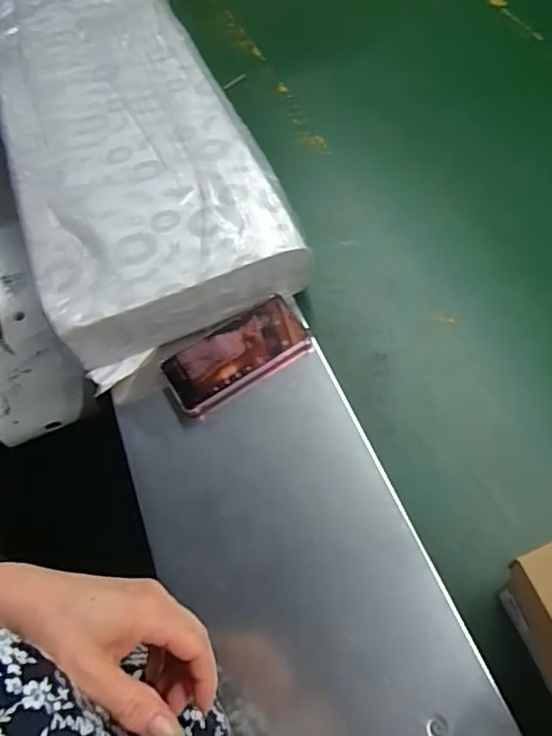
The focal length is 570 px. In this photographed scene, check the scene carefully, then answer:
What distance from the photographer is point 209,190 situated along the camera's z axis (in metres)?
0.681

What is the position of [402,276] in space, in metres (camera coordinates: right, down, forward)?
(0.164, -0.118, 0.720)

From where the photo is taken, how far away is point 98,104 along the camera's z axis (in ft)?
2.645

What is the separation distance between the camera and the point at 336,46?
131.8 cm

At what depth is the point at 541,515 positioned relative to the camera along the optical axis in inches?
22.26

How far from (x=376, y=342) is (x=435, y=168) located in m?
0.307

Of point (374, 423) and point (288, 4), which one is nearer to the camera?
point (374, 423)

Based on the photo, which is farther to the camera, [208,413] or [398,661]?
[208,413]

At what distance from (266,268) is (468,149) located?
0.391 meters

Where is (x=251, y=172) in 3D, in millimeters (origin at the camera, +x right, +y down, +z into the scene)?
(-30, -244, 696)

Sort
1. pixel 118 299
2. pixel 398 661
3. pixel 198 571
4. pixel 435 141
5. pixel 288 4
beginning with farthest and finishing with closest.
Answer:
pixel 288 4
pixel 435 141
pixel 118 299
pixel 198 571
pixel 398 661

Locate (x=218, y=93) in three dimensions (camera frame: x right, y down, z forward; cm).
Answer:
(-8.2, -39.3, 79.4)

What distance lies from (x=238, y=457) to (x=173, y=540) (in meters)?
0.098

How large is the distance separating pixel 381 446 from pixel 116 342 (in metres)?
0.315

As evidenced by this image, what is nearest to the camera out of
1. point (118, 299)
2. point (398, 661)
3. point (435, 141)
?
point (398, 661)

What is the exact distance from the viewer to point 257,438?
610mm

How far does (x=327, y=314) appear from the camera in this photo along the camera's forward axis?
70.0 centimetres

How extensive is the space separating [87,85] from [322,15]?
0.725 m

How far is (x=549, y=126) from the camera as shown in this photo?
76.6 cm

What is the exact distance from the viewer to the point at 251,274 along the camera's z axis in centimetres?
63.3

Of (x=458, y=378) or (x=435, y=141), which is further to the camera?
(x=435, y=141)

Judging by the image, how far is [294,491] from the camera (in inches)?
22.57

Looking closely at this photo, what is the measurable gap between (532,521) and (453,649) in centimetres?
14.9
